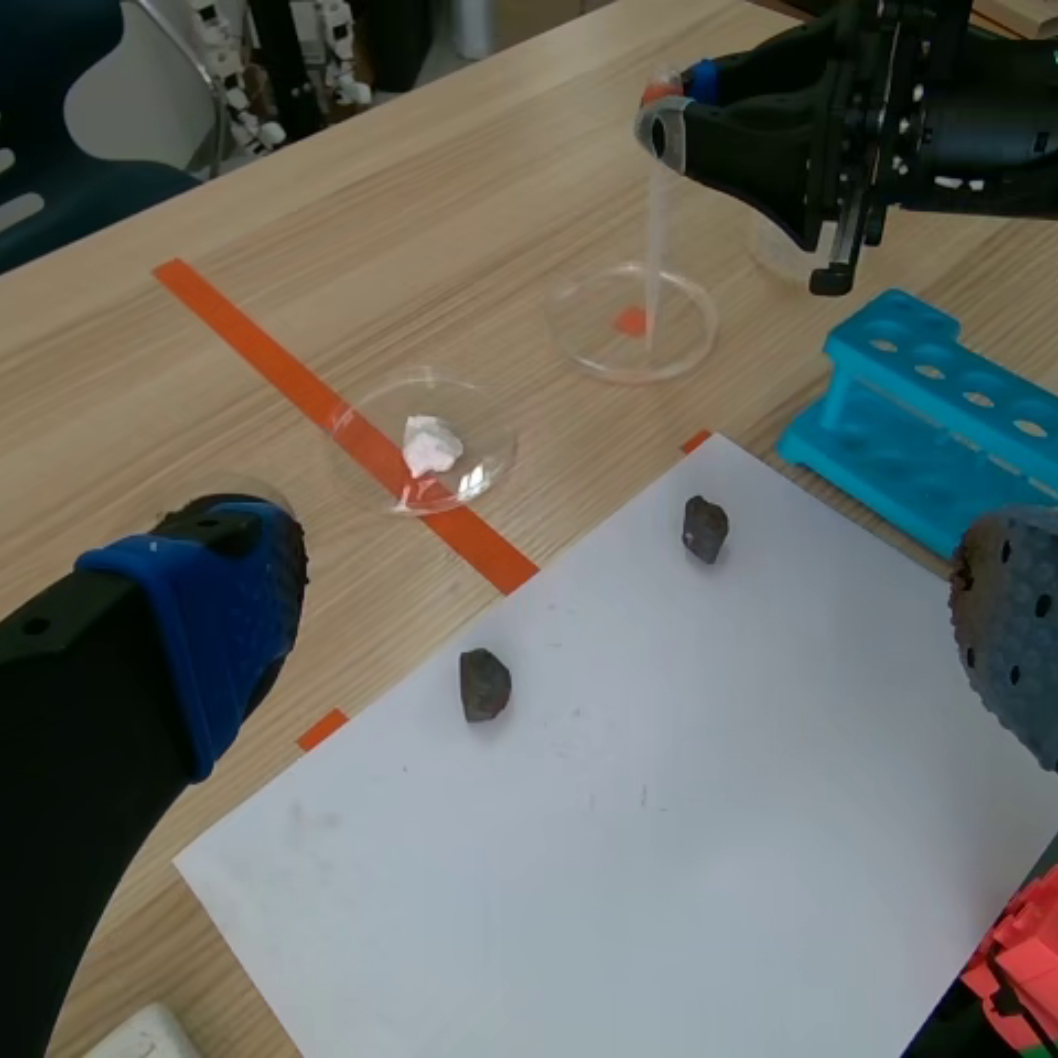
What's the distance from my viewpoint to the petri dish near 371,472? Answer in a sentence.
Measured from the camera, the petri dish near 371,472 is 414 mm away.

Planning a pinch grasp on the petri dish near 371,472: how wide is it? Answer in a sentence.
The breadth of the petri dish near 371,472 is about 89 mm.

